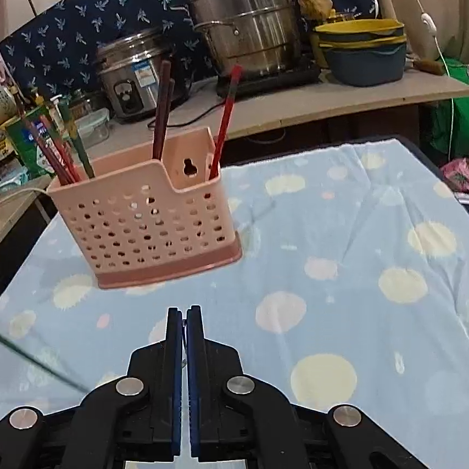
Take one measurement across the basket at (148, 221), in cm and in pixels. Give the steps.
True span ~ 16.0 cm
Opposite edges: (125, 149), (162, 280)
Apparent span = sqrt((162 - 125)**2 + (280 - 149)**2) = 136 px
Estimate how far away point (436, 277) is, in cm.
26.3
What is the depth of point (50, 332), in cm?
38.5
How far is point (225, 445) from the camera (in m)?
0.064
